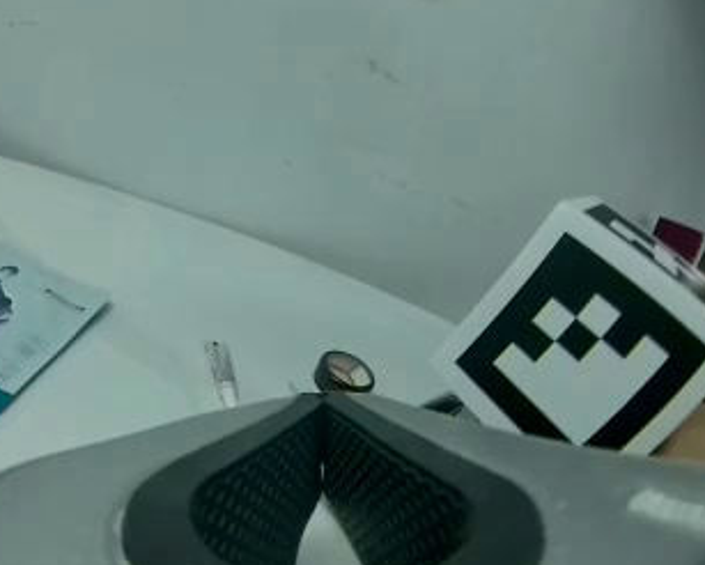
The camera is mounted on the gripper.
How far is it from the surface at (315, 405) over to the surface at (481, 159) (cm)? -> roughly 63.7cm
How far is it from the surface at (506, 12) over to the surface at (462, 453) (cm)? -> roughly 72.0cm
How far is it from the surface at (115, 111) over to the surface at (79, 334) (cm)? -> roughly 35.5cm
